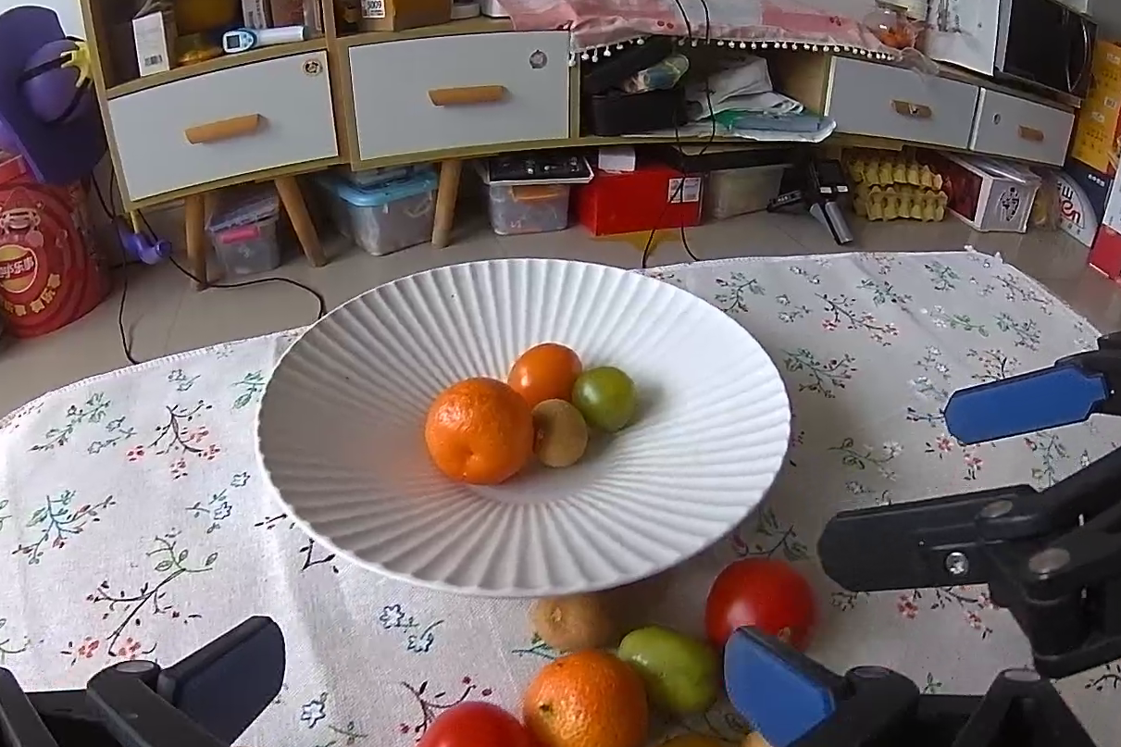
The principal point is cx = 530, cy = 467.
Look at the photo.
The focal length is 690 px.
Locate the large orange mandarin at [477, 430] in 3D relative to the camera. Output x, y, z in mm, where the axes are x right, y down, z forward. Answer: (-10, -14, 251)
